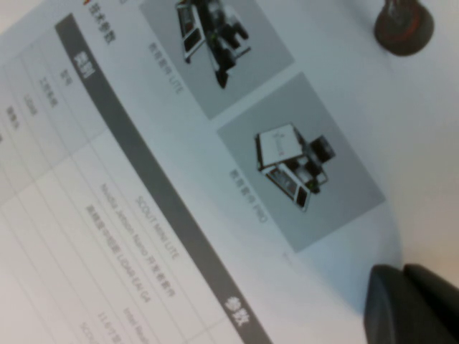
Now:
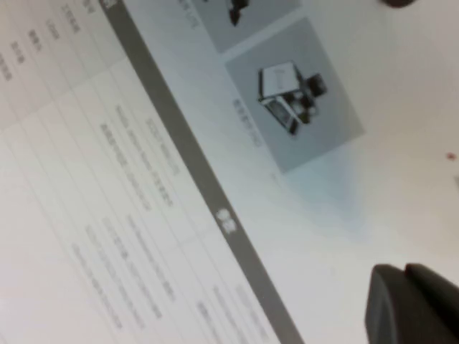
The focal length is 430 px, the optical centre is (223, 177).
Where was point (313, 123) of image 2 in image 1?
[323, 192]
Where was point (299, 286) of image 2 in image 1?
out of view
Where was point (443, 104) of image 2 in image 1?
out of view
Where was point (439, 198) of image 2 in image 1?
out of view
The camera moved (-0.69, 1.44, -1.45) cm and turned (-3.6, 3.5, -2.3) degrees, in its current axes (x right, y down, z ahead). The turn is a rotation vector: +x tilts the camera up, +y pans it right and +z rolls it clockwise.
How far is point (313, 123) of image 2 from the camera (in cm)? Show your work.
Same point in image 1: (323, 192)
Lens distortion: small
With the camera's turn undone = (323, 192) rotated by (3.6, -3.5, 2.3) degrees = (295, 168)
Shift in y = 168 - 123 = 45 px
Pixels from centre = 168 - 177 = -9 px
Depth = (focal length · move down - pixels from centre · move ahead) / shift = (430 · 1.44 - (-9) · (-1.45)) / 45 = (619.2 - 13.05) / 45 = 606.15 / 45 = 13.5 cm
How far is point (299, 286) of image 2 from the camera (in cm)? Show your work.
Same point in image 1: out of view, so can't triangulate
Estimated depth ≈ 14.0 cm
